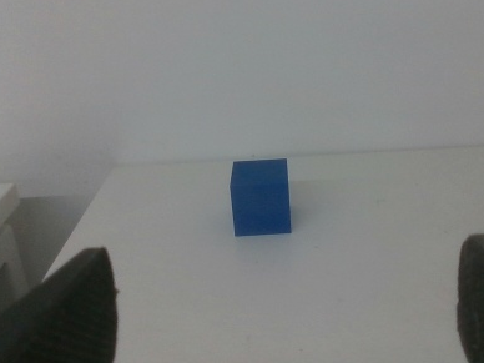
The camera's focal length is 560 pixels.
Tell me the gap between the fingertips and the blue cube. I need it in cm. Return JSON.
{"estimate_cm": 37.5}
